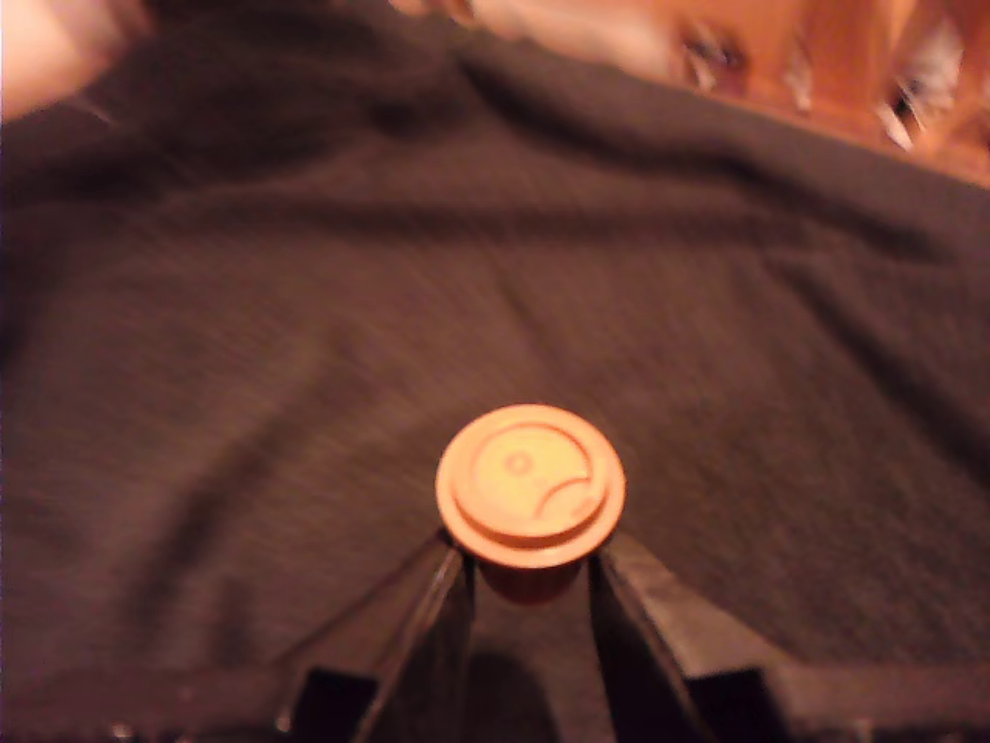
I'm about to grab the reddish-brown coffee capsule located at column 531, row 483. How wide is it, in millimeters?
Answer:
Around 30 millimeters, I'd say.
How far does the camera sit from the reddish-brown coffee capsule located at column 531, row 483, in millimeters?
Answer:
109 millimeters.
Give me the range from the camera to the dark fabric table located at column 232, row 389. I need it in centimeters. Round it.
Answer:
It's about 25 centimeters away.
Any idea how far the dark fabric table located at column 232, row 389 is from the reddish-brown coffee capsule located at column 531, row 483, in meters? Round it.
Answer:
0.18 meters
